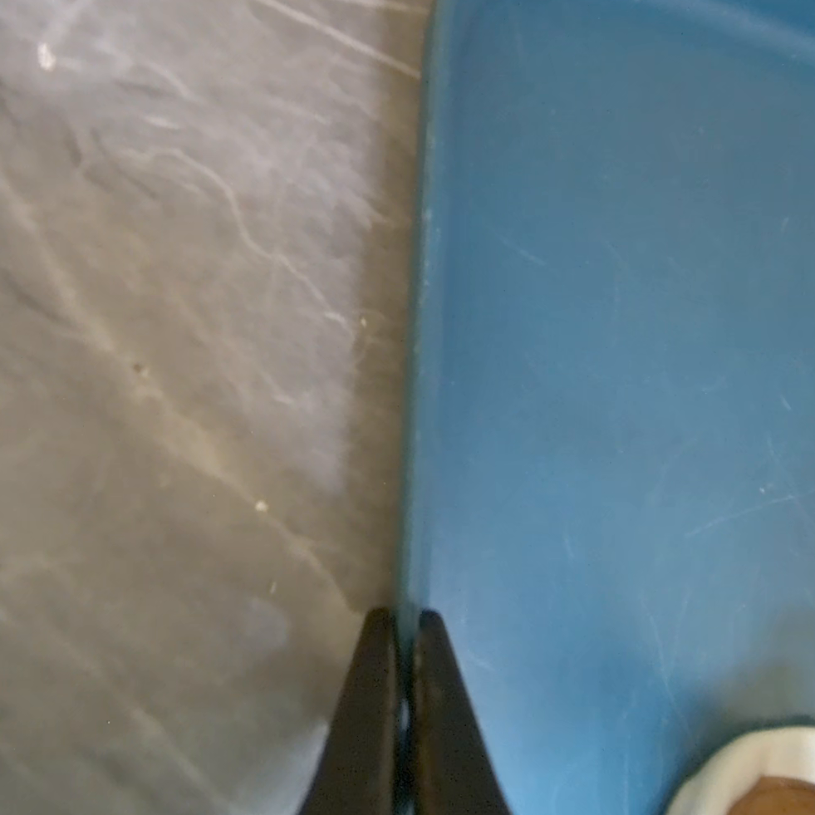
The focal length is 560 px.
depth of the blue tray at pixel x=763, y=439 13.4 cm.
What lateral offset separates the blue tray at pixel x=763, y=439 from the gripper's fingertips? 8.9 cm to the right.
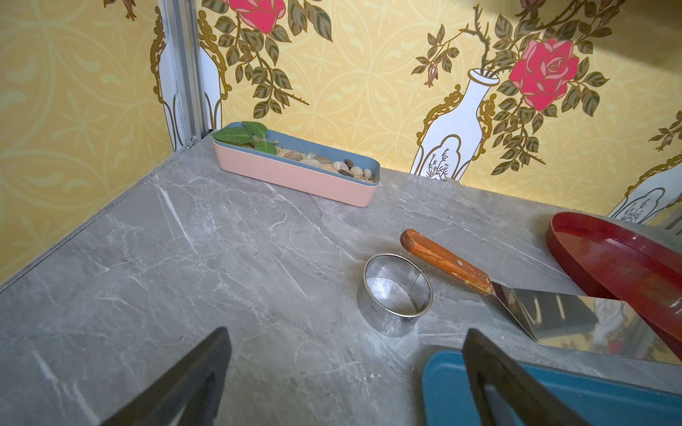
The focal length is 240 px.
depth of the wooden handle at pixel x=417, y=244 24.8 cm.
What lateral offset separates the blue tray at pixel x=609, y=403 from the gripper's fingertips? 24.8 cm to the right.
